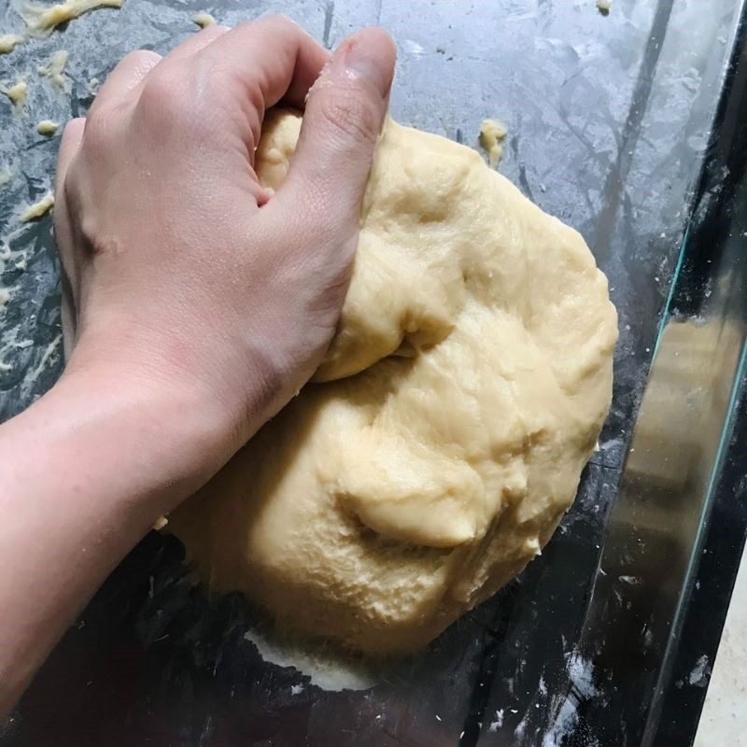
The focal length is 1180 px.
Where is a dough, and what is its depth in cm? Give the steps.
Location: (419, 411)
Edges: (318, 635), (516, 190)
Apparent span = √((516 − 318)² + (635 − 190)²) = 487 px
Actual span ≈ 16.0 cm
Depth = focal length × actual span / apparent span = 1180 × 16.0 / 487 = 38.8 cm
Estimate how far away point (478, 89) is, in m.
0.484
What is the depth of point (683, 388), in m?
0.463
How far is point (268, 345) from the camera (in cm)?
35.0
